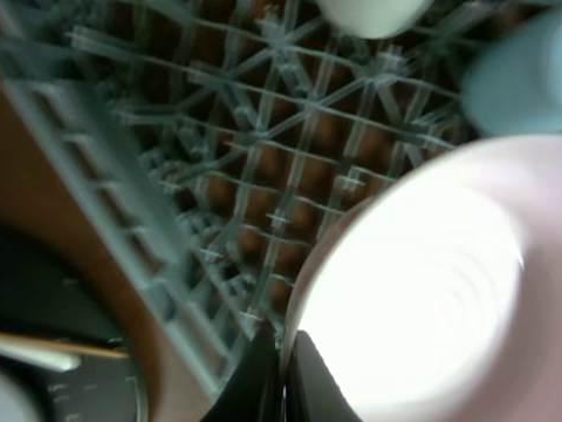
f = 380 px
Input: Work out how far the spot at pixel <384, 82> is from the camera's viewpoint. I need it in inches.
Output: 11.6 in
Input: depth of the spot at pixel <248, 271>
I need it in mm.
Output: 348 mm
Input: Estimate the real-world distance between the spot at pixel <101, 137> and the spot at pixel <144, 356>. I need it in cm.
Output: 23.8 cm
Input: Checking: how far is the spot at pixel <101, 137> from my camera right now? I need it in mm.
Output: 288 mm
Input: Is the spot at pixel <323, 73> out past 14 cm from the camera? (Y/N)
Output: Y
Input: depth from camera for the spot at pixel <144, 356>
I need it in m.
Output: 0.400 m
